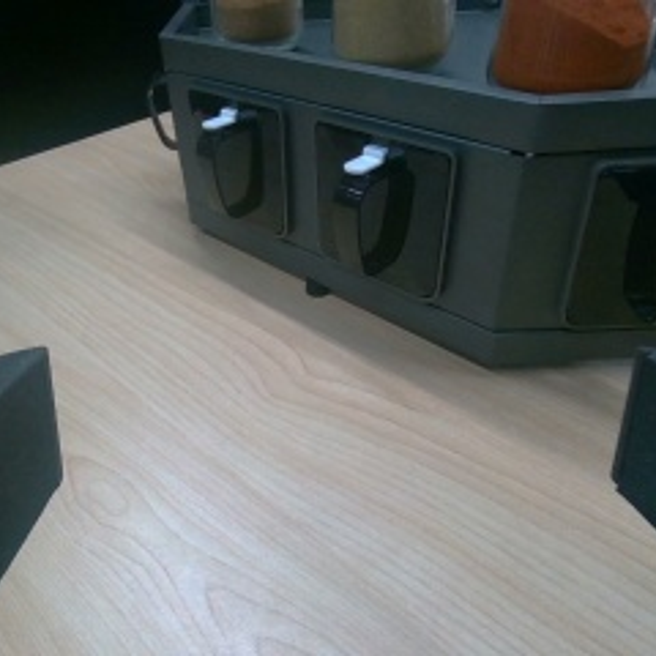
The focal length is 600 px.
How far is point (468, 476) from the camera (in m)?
0.267
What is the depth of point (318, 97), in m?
0.312
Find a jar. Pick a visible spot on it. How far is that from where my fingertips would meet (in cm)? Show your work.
Where the fingertips would meet: pixel (329, 364), depth ≈ 11.2 cm
Jar: pixel (575, 45), depth ≈ 24.0 cm
Forward = object depth − fingertip depth = 24.0 − 11.2 = 12.8 cm
Right of the fingertips ≈ 11.0 cm
Down from the fingertips ≈ -12.2 cm
Straight-line distance = √(forward² + right² + down²) = √(12.8² + 11.0² + (-12.2)²) = 20.8 cm
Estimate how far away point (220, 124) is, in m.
0.352
